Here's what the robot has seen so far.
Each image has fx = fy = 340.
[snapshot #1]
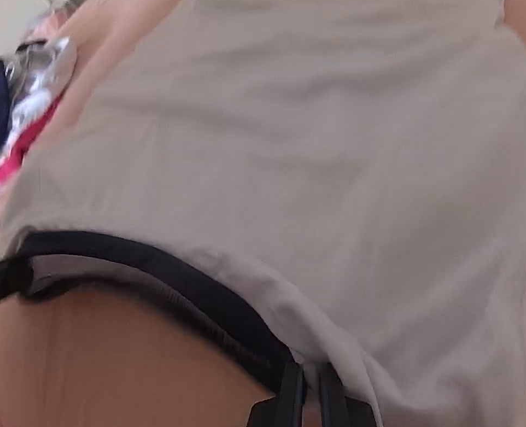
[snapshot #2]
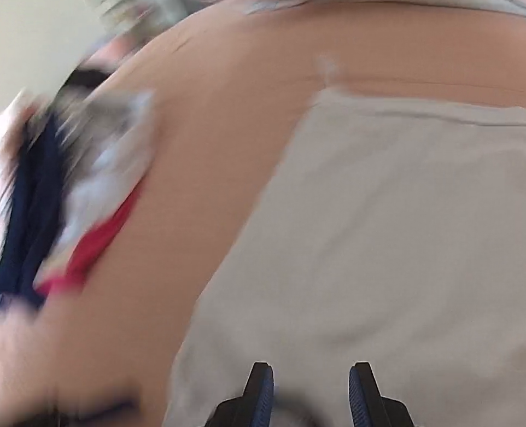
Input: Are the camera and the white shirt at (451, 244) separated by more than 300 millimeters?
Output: no
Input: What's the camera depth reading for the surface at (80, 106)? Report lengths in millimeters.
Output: The scene depth at the surface at (80, 106) is 406 millimeters.
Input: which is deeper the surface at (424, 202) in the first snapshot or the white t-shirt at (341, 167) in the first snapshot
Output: When the surface at (424, 202) in the first snapshot and the white t-shirt at (341, 167) in the first snapshot are compared by camera distance, the farther is the white t-shirt at (341, 167) in the first snapshot.
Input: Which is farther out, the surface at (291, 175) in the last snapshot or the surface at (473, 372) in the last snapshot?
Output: Looking at the surface at (291, 175) in the last snapshot and the surface at (473, 372) in the last snapshot, the one further back is the surface at (291, 175) in the last snapshot.
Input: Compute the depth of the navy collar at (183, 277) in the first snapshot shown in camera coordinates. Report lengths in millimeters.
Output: The range from the camera to the navy collar at (183, 277) in the first snapshot shown is 130 millimeters.
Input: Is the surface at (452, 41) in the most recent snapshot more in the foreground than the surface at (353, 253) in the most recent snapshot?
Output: no
